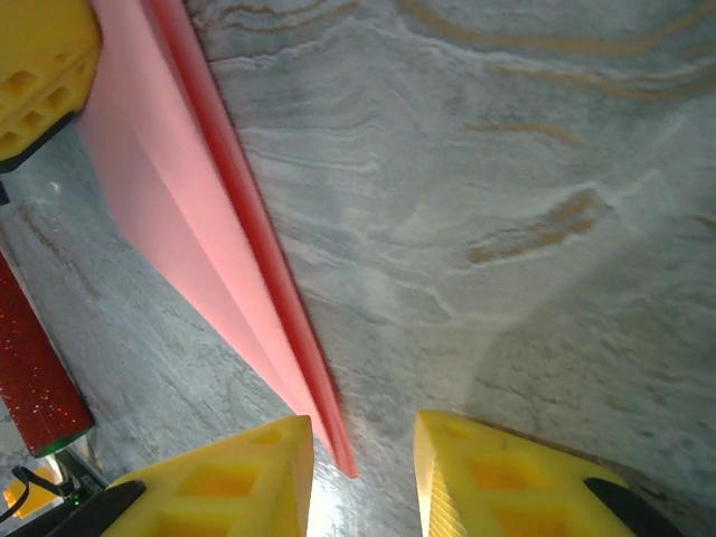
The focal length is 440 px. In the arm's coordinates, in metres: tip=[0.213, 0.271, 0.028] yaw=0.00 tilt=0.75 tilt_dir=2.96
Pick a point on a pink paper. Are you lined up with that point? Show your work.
Pink paper: at (175, 176)
Spot straight below the gripper: (400, 407)
Error right in the image ≈ -0.085 m
Error up in the image ≈ 0.049 m
Image right, in the arm's axes = (cos(yaw), sin(yaw)) = (cos(0.00), sin(0.00)) = (1.000, 0.000)
Image up, in the arm's axes = (-sin(yaw), cos(yaw)) = (0.000, 1.000)
Move = error right · image right + error up · image up = -0.085 · (1.000, 0.000) + 0.049 · (0.000, 1.000) = (-0.085, 0.049) m
Goal = tip + move = (0.213, 0.271) + (-0.085, 0.049) = (0.128, 0.320) m
Length of the move = √((-0.085)² + 0.049²) = 0.098 m
Lined up (within 0.02 m)? 0.098 ≥ 0.02, so no
